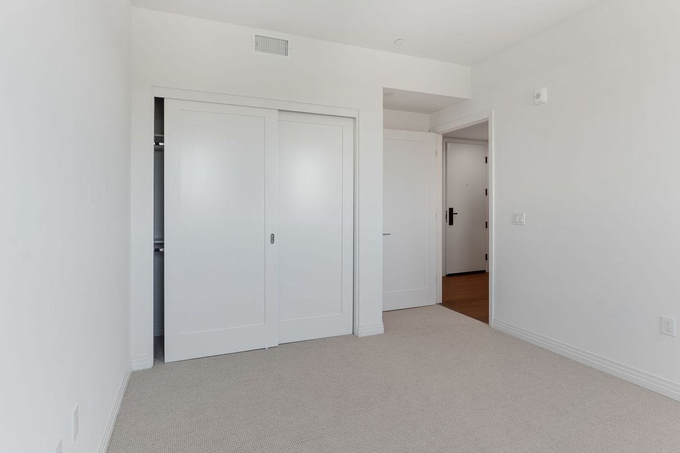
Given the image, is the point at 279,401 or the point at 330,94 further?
the point at 330,94

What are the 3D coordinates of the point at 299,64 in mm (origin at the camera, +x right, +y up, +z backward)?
(-363, 1437, -3330)

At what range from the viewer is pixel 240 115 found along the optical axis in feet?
10.3

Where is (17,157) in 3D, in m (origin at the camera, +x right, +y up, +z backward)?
(-0.84, 0.18, -0.97)

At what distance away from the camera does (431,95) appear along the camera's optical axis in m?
4.03

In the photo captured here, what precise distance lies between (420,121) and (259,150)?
250 cm

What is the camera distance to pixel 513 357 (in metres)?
3.13

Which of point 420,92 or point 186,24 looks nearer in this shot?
point 186,24

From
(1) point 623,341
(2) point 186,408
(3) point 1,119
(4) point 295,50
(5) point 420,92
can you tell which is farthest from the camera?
(5) point 420,92

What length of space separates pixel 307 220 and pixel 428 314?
190cm

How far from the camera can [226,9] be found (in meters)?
2.86

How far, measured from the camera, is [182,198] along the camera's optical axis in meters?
2.96

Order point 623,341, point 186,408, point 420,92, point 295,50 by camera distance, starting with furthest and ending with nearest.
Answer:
point 420,92
point 295,50
point 623,341
point 186,408

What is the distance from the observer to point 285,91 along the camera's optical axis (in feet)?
10.7

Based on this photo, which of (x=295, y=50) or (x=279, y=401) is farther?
(x=295, y=50)

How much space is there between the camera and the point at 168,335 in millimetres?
2959

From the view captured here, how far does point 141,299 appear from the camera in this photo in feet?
9.37

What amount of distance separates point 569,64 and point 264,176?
105 inches

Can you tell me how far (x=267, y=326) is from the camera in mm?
3289

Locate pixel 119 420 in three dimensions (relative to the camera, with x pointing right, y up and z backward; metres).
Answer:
(-1.25, -1.10, -2.14)

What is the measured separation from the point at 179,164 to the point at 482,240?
215 inches

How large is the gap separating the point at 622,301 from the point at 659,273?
330 mm

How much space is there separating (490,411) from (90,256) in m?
2.31
